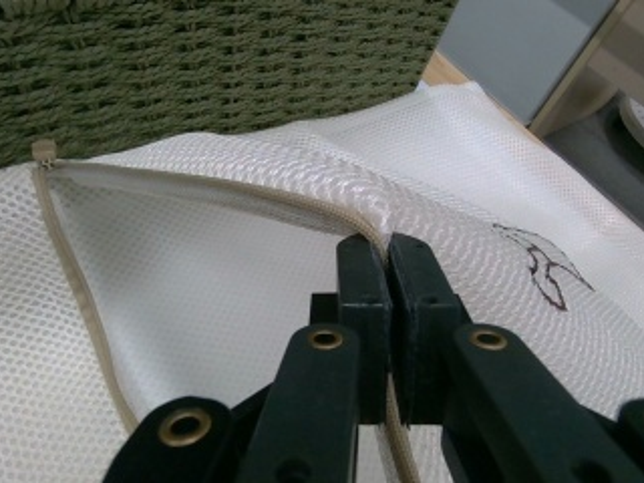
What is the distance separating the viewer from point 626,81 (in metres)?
1.13

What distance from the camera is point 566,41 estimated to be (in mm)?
1190

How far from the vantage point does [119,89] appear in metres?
0.22

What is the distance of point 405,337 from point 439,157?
292 mm

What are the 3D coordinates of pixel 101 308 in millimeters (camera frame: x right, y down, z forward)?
(-107, 33, 217)

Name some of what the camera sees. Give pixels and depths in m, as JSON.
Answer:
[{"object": "bag", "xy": [166, 302], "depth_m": 0.226}, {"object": "basket", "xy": [166, 69], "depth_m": 0.229}]

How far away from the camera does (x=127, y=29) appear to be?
20.2 cm

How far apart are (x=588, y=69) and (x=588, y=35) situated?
0.13 meters

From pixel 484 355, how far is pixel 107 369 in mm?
190

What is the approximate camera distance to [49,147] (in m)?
0.22

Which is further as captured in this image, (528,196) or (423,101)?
(423,101)

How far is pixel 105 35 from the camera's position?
0.20 m

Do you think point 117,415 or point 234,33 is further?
point 234,33

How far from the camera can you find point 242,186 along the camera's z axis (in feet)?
0.49

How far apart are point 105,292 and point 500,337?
20.3 cm

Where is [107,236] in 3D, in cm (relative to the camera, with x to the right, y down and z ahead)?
(-11.1, -0.3, 23.2)

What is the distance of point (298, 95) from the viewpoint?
30.0cm

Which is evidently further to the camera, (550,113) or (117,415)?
(550,113)
